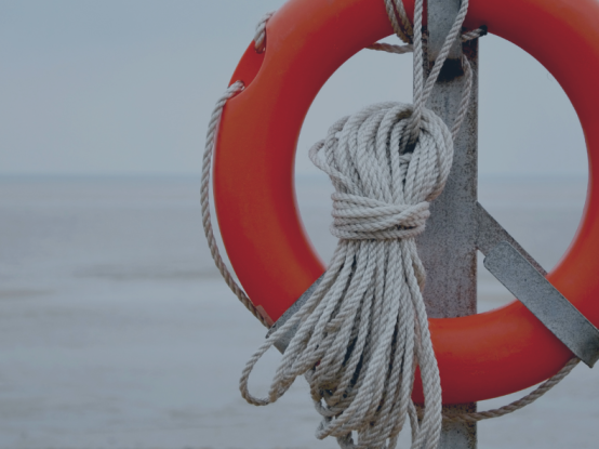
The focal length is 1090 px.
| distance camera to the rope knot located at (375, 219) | 1.73 m |
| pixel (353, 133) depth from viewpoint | 1.84 m |
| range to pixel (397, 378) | 1.74 m |
